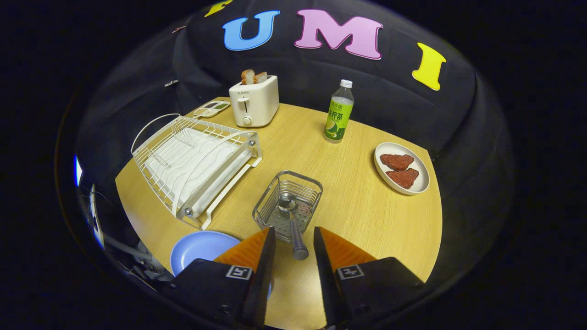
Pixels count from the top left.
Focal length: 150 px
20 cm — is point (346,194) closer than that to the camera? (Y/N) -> N
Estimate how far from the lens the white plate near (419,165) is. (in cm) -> Maybe 35.4 cm.
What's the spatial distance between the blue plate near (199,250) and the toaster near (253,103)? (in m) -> 0.437 m or so.
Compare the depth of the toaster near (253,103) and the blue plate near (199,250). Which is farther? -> The toaster lies farther out.
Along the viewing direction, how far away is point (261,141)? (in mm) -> Approximately 423 mm.
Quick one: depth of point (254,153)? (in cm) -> Roughly 35.6 cm.
